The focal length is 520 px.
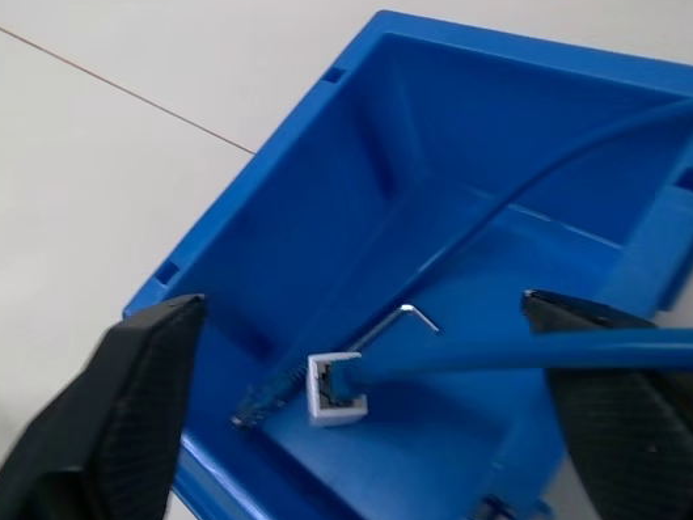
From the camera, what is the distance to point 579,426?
85 millimetres

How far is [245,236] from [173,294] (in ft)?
0.112

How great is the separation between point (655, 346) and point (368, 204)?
17.8 cm

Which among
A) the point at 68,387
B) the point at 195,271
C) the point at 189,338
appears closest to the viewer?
the point at 68,387

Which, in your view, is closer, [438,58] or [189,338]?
[189,338]

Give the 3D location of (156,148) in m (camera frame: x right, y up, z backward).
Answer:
(-0.137, 0.080, -0.364)

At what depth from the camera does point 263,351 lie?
0.738ft

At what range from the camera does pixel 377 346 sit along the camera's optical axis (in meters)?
0.229

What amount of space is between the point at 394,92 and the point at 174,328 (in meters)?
0.163

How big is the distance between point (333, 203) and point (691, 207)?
12.7cm

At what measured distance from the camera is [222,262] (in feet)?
0.615

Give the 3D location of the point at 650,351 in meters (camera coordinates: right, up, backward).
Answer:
(0.039, -0.012, -0.068)

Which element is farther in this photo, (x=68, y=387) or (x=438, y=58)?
(x=438, y=58)

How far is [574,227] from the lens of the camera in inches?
8.73

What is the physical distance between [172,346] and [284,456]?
15.3cm

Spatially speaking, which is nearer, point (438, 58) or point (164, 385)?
point (164, 385)

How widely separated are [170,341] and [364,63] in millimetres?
150

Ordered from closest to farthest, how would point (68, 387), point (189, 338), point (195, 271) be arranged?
point (68, 387), point (189, 338), point (195, 271)

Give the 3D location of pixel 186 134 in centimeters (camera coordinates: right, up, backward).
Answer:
(-11.3, 8.9, -36.0)

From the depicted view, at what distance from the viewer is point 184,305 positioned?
92mm

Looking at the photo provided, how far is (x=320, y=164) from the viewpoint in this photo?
20.5cm

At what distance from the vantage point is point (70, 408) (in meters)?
0.062

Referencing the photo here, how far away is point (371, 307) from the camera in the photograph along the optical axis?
0.237 meters
